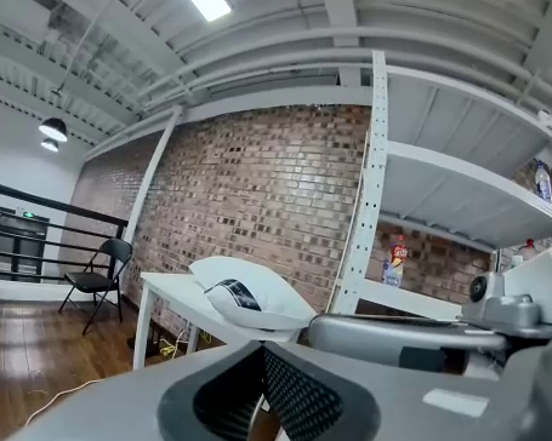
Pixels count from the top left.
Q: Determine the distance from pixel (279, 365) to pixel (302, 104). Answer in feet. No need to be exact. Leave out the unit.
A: 6
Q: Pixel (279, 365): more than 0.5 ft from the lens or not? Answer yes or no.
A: No.
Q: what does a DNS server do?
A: It translates domain names into IP addresses so computers can find each other.
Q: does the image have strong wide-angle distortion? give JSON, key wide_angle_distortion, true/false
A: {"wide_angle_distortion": true}
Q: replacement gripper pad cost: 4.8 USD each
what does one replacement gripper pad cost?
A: One replacement gripper pad costs 4.8 USD.
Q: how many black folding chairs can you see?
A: just one
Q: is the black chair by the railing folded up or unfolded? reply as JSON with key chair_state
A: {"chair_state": "unfolded"}
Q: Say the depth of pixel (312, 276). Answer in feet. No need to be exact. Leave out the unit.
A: 4
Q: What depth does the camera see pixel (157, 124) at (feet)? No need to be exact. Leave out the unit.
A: 8
